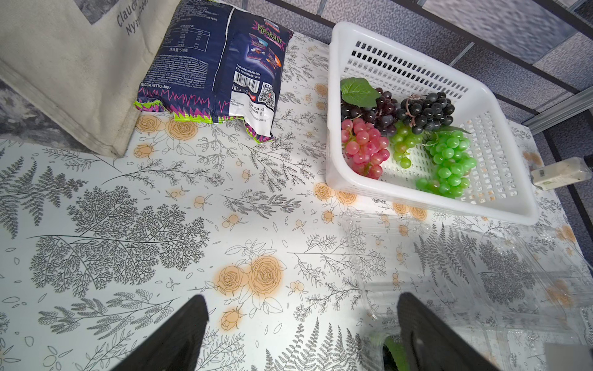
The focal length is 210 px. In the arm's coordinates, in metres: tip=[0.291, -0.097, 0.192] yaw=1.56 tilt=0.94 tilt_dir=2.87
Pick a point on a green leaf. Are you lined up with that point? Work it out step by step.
Green leaf: at (359, 94)
Going straight down, the gripper lands at: (250, 292)
Offset right in the picture: about 0.143 m
Offset up in the picture: about 0.275 m
Picture right, in the arm's axes = (cos(yaw), sin(yaw)) = (cos(1.56), sin(1.56)) = (0.011, 1.000)
Picture up, in the arm's axes = (-sin(yaw), cos(yaw)) = (-1.000, 0.011)
Move = offset right * picture right + offset up * picture up = 0.143 * (0.011, 1.000) + 0.275 * (-1.000, 0.011) = (-0.273, 0.146) m
New position = tip + move = (0.291, -0.097) + (-0.273, 0.146) = (0.018, 0.049) m
Length of the move = sqrt((-0.273)^2 + 0.146^2) = 0.310 m
Lined up (within 0.02 m)? 0.310 >= 0.02, so no
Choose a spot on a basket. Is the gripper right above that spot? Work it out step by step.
Basket: at (367, 56)
Going straight down, the gripper lands at: (250, 292)
Offset right in the picture: about 0.154 m
Offset up in the picture: about 0.340 m
Picture right, in the arm's axes = (cos(yaw), sin(yaw)) = (cos(1.56), sin(1.56)) = (0.011, 1.000)
Picture up, in the arm's axes = (-sin(yaw), cos(yaw)) = (-1.000, 0.011)
Move = offset right * picture right + offset up * picture up = 0.154 * (0.011, 1.000) + 0.340 * (-1.000, 0.011) = (-0.338, 0.158) m
New position = tip + move = (0.291, -0.097) + (-0.338, 0.158) = (-0.047, 0.061) m
Length of the move = sqrt((-0.338)^2 + 0.158^2) = 0.373 m
Lined up (within 0.02 m)? 0.373 >= 0.02, so no
